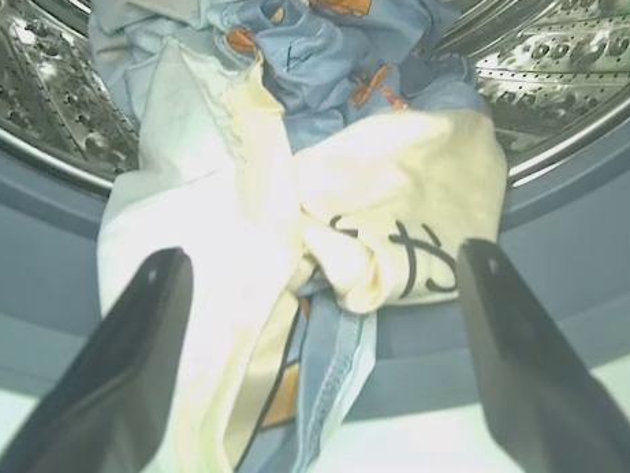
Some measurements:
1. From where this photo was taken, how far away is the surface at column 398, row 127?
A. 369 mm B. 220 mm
B
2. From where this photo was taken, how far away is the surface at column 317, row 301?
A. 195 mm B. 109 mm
A
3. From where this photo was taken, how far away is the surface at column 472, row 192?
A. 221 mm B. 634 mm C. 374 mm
A
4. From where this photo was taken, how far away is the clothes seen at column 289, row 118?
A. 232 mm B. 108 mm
A
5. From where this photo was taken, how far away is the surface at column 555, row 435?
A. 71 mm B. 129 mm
A
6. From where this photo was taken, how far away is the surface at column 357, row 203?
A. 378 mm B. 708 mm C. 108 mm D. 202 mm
D
